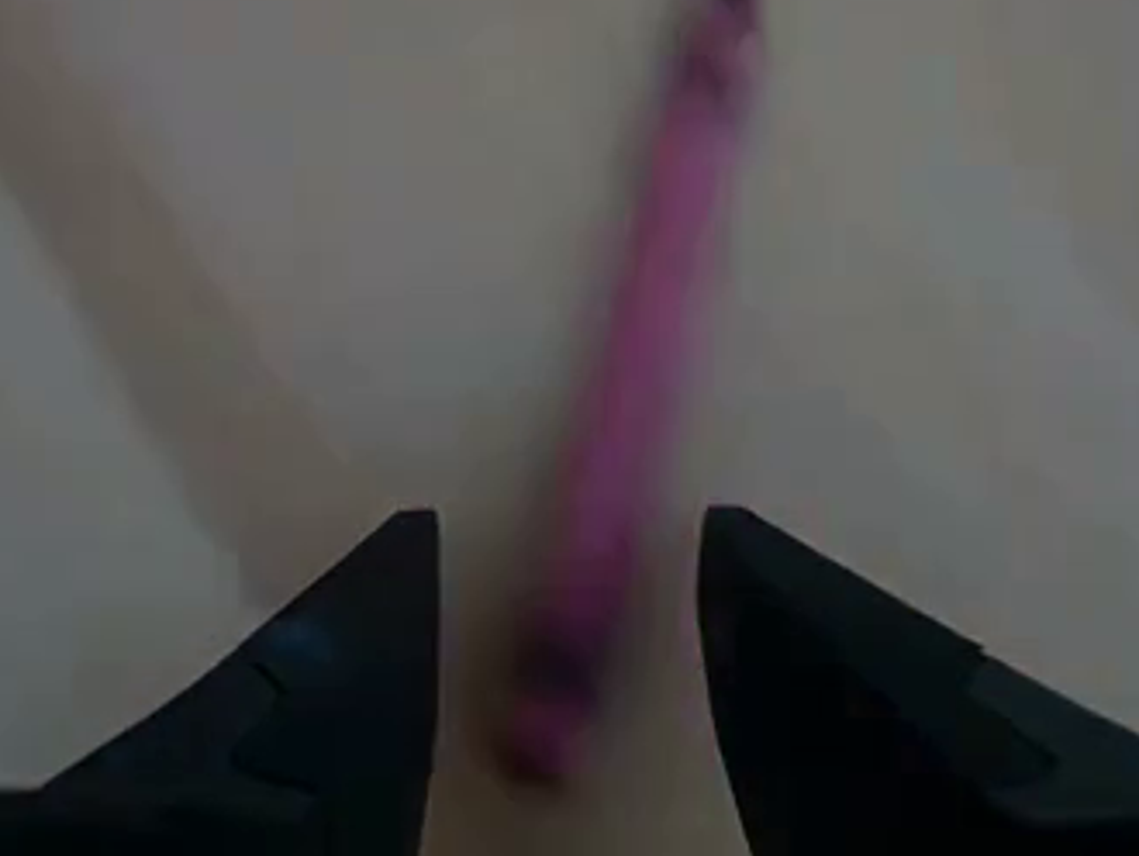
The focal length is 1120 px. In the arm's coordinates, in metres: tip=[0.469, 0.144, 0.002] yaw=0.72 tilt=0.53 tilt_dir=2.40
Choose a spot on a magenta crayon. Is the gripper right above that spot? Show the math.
Magenta crayon: pixel (616, 453)
Where the gripper would land: (579, 539)
Error right in the picture ≈ 0.004 m
Error up in the picture ≈ 0.009 m
Picture right, in the arm's axes = (cos(yaw), sin(yaw)) = (cos(0.72), sin(0.72)) = (0.752, 0.659)
Picture up, in the arm's axes = (-sin(yaw), cos(yaw)) = (-0.659, 0.752)
Move = error right × picture right + error up × picture up = 0.004 × (0.752, 0.659) + 0.009 × (-0.659, 0.752) = (-0.003, 0.009) m
Goal = tip + move = (0.469, 0.144) + (-0.003, 0.009) = (0.466, 0.153) m
Length of the move = √((-0.003)² + 0.009²) = 0.009 m
Lined up (within 0.02 m)? 0.009 < 0.02, so yes
